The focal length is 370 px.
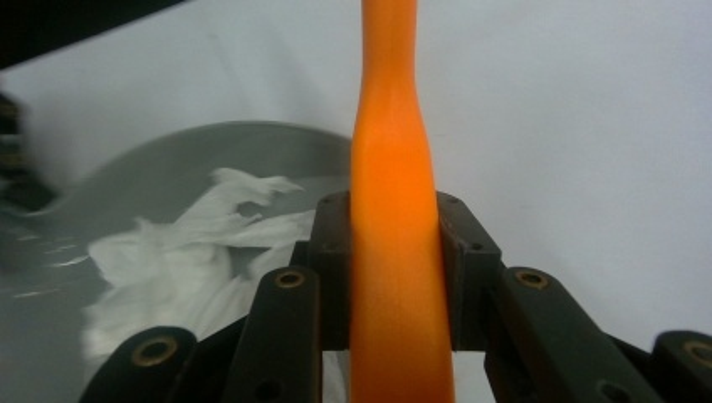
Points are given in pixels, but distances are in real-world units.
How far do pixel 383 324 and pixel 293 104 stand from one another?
16.6cm

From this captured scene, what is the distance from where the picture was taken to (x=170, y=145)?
6.67 inches

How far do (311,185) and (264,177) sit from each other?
0.024 metres

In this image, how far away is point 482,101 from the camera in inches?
7.85

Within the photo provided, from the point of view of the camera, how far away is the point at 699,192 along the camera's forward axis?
0.529 feet

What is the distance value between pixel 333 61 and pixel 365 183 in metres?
0.158

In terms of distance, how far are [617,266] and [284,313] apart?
0.150 m

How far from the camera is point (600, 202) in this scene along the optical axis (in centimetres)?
16.4

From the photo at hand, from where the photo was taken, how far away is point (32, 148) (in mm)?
221

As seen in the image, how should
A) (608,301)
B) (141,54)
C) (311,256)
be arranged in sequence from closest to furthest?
1. (311,256)
2. (608,301)
3. (141,54)

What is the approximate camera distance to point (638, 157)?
0.566 feet

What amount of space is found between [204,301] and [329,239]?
0.366 ft

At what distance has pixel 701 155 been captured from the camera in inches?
6.68

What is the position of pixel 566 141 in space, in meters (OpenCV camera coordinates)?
(0.105, -0.029, 0.181)

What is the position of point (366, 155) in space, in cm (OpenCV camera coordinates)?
(0.3, -1.2, 9.7)

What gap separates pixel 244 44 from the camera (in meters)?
0.246

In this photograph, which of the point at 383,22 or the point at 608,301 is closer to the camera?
the point at 383,22

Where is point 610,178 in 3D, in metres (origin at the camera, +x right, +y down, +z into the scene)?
(0.119, -0.010, 0.169)

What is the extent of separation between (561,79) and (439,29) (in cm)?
8.0

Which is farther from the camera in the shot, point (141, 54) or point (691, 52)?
point (141, 54)

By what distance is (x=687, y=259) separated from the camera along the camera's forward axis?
0.149 m

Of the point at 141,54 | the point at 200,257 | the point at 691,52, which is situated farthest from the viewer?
the point at 141,54

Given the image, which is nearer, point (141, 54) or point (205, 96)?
point (205, 96)
